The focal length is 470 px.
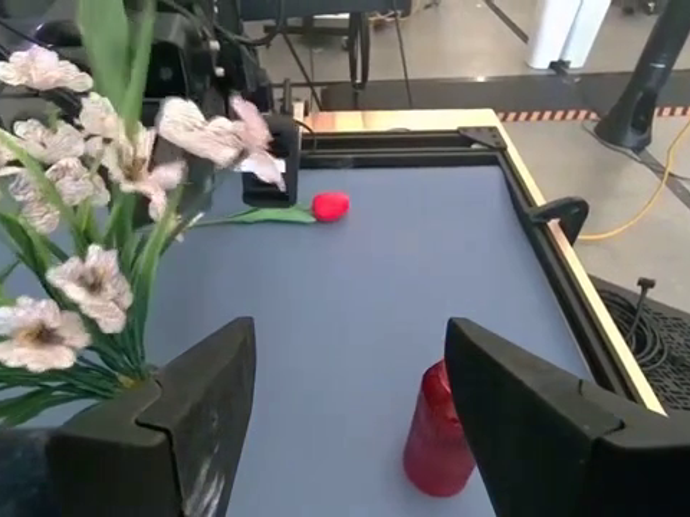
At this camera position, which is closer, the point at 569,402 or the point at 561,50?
the point at 569,402

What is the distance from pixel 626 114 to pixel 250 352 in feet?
9.71

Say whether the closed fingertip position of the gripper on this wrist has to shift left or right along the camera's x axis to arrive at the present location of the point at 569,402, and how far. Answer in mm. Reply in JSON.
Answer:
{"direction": "right", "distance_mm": 30}

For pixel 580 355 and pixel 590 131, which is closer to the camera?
pixel 580 355

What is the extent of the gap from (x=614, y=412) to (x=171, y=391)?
0.207ft

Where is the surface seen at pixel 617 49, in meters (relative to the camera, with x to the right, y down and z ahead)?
(1.889, -1.459, 3.391)

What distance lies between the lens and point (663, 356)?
2.606 ft

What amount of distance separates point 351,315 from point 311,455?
157 millimetres

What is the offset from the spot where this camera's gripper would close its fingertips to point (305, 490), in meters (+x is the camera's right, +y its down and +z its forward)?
(-0.033, 0.162, 0.250)

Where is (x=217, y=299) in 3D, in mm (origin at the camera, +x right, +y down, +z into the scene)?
(-140, 45, 502)

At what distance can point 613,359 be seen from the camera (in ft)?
1.46

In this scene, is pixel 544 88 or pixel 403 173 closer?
pixel 403 173

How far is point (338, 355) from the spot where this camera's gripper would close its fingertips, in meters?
0.35

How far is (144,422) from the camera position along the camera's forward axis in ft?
0.19

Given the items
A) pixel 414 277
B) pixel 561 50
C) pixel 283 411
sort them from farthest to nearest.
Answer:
pixel 561 50 > pixel 414 277 > pixel 283 411

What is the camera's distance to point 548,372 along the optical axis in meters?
0.08

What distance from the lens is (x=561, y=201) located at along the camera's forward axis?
1.945 ft

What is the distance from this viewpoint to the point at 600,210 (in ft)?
7.12

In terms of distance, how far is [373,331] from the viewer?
478mm

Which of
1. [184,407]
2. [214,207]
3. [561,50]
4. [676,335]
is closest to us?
[184,407]

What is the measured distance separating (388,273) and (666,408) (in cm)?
50.8

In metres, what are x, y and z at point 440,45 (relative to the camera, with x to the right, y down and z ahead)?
(0.699, -1.583, 3.518)

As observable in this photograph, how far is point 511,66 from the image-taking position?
3233 millimetres

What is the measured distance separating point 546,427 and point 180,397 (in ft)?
0.18

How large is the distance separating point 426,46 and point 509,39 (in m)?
0.66

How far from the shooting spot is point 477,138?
73.6 cm

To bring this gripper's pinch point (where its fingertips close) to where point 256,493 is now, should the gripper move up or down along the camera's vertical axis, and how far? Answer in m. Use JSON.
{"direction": "down", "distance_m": 0.164}
